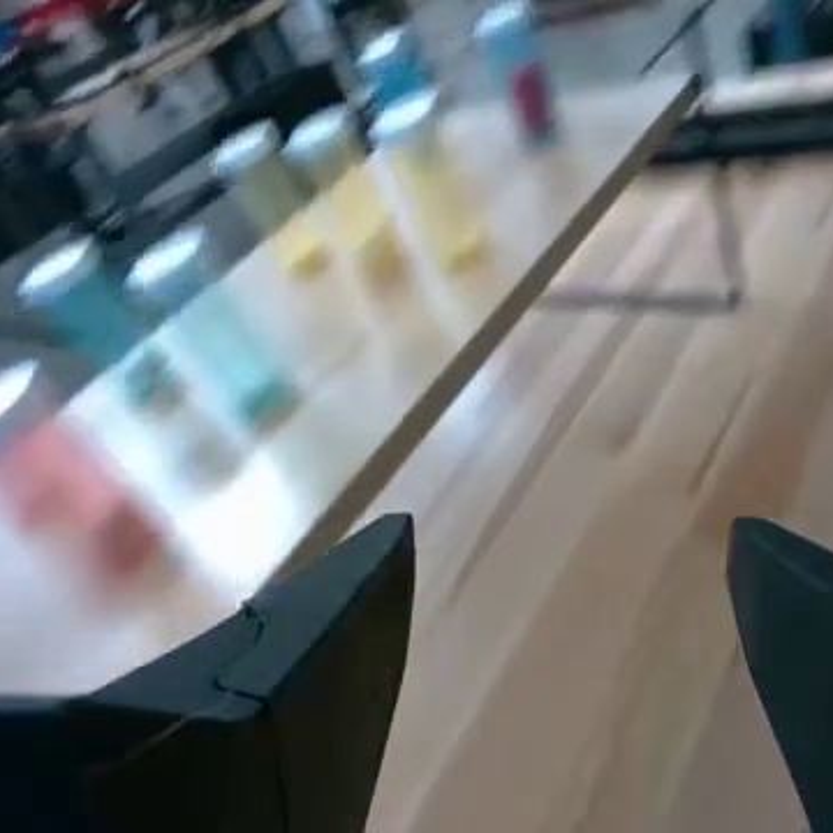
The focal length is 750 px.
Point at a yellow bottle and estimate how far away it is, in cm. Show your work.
Position in the image: (408, 139)
Endpoints: (403, 194), (457, 174)
Span in the image = sqrt((457 - 403)**2 + (194 - 174)**2) = 58 px
True span ~ 2.3 cm
Distance = focal length * true span / span in the image = 750 * 2.3 / 58 = 29.7 cm
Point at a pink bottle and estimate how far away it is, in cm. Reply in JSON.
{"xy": [8, 440], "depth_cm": 19.9}
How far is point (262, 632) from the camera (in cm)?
6.9
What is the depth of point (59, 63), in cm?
311.4
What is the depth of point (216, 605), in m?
0.19
